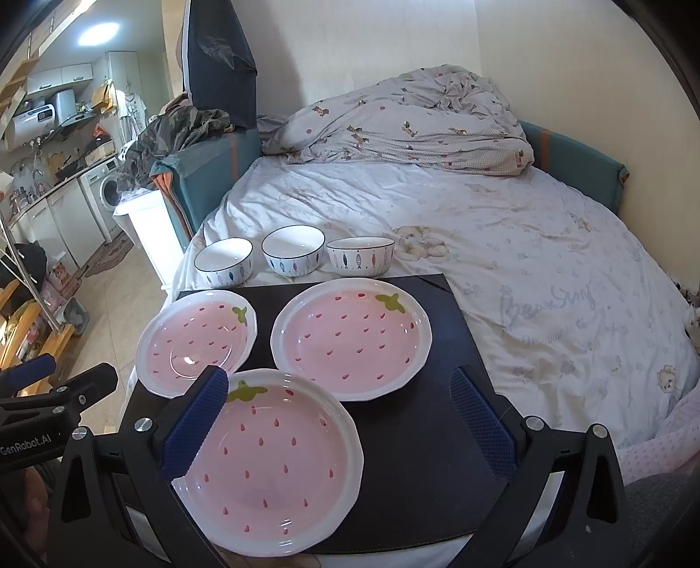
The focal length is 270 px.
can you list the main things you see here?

there are pink strawberry-style plates, white patterned bowls, a dark mat, a bed with a crumpled quilt, a gripper and a bit of kitchen.

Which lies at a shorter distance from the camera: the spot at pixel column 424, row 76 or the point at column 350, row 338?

point at column 350, row 338

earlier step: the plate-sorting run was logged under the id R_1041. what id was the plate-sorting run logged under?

it was logged under R_1041.

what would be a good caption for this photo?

a gripper reaches over strawberry-style plates and patterned bowls set out on a bed.

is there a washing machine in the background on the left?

yes, there's a white front-loading one by the kitchen counter.

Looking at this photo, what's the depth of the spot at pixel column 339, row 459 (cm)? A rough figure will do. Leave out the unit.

21

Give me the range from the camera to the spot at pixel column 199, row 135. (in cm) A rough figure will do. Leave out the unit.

66

